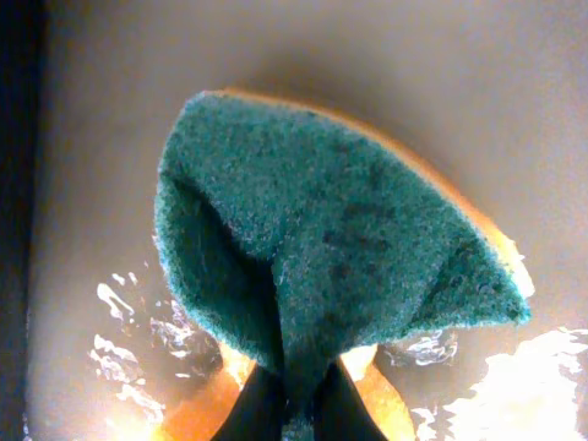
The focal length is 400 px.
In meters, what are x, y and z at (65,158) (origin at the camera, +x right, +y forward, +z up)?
(-0.057, 0.100, 0.015)

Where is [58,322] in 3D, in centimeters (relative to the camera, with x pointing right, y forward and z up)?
(-6.6, 11.1, -2.8)

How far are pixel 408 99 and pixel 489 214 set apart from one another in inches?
1.35

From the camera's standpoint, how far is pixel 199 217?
8.7 centimetres

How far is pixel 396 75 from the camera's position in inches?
3.48

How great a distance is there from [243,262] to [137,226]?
32mm

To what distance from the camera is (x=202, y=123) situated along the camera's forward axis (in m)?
0.084

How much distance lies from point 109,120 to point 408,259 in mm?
77

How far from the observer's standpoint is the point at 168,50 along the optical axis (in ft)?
0.298

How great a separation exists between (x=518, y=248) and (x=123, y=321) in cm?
10.6

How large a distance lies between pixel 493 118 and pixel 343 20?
0.132 feet

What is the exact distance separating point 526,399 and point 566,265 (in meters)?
0.041

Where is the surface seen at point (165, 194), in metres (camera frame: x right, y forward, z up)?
(-0.027, 0.085, 0.006)

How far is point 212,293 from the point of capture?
8.7cm

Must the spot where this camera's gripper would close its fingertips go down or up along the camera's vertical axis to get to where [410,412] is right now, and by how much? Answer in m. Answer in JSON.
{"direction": "down", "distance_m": 0.021}

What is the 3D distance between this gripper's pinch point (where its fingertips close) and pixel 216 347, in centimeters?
2.7

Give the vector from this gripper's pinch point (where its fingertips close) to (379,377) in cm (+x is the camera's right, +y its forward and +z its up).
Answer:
(2.1, 1.0, -0.8)

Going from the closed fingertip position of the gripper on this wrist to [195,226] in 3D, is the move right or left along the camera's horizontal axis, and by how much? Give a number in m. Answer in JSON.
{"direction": "left", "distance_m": 0.023}

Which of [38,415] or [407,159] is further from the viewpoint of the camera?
[38,415]

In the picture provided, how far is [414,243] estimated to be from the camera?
0.274ft

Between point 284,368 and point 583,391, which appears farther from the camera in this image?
point 583,391

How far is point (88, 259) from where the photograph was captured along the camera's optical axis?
10.6 cm

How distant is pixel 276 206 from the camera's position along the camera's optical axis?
0.086 meters

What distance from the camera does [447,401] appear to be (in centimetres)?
11.0
